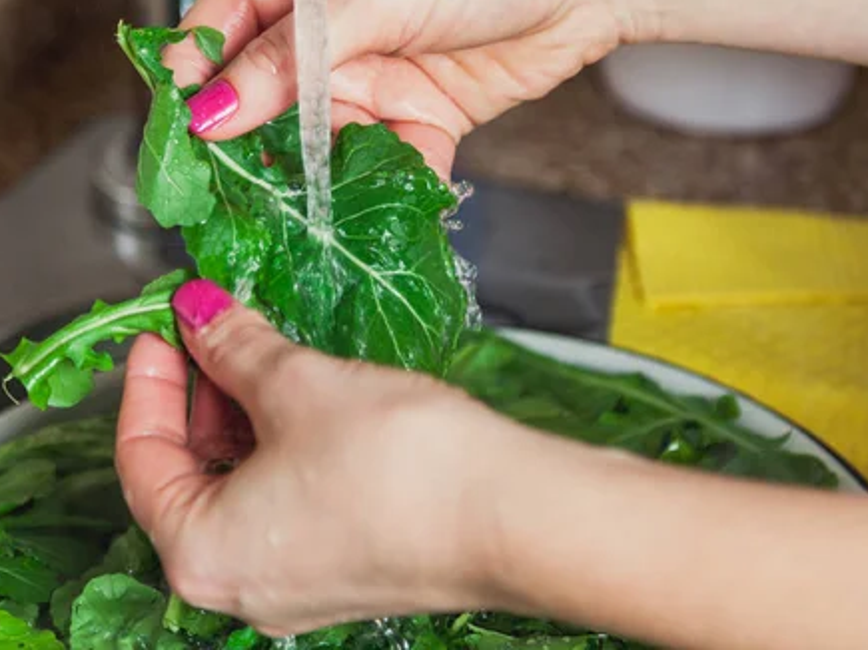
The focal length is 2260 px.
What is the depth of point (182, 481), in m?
0.597
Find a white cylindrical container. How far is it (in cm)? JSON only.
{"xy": [725, 88], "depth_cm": 105.9}
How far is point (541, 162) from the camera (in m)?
1.060
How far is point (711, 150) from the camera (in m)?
1.064
